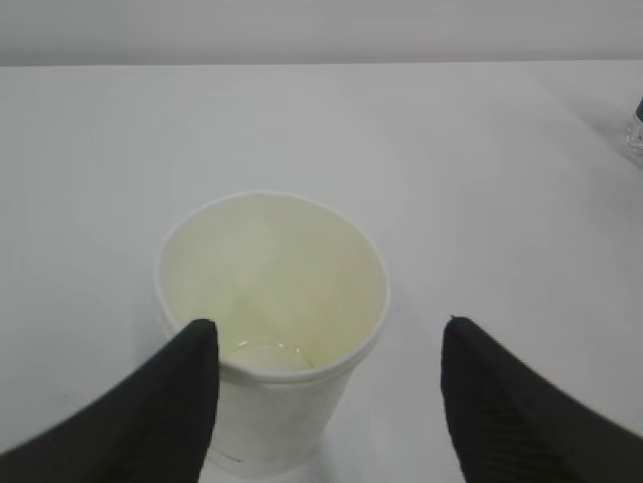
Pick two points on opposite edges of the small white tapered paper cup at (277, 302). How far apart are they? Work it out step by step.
Actual span ~ 9.6 cm
Opposite edges: (245, 194), (319, 443)
Apparent span = sqrt((319 - 245)**2 + (443 - 194)**2) = 260 px
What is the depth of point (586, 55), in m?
0.59
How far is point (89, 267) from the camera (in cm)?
24.5
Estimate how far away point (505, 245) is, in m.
0.30
